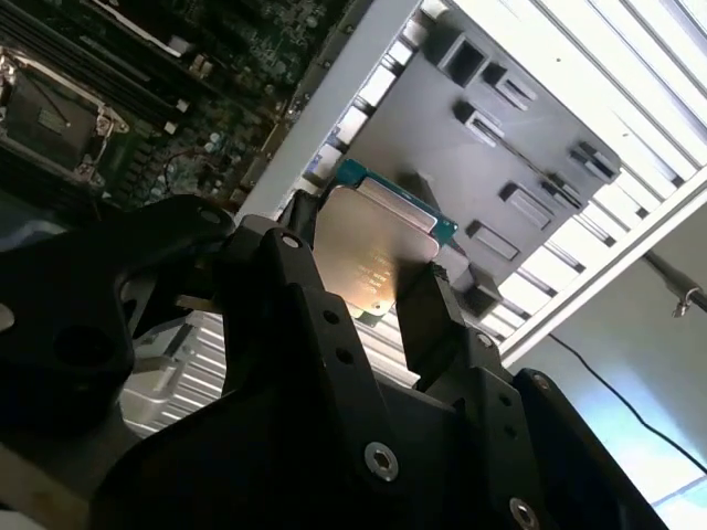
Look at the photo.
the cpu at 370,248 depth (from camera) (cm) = 14.4
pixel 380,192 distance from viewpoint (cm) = 13.4
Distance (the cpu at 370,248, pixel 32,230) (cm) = 36.7
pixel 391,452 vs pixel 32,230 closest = pixel 391,452
